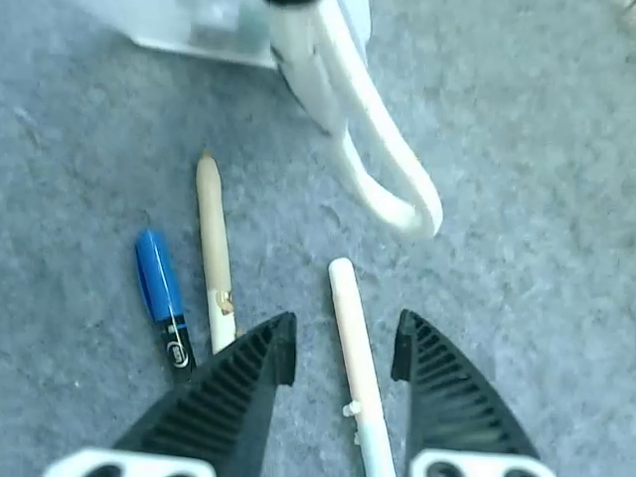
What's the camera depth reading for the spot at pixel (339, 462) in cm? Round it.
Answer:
Looks like 20 centimeters.
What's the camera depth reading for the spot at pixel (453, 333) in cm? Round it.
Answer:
Looks like 21 centimeters.
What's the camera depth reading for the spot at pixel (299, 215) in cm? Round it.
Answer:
Looks like 22 centimeters.
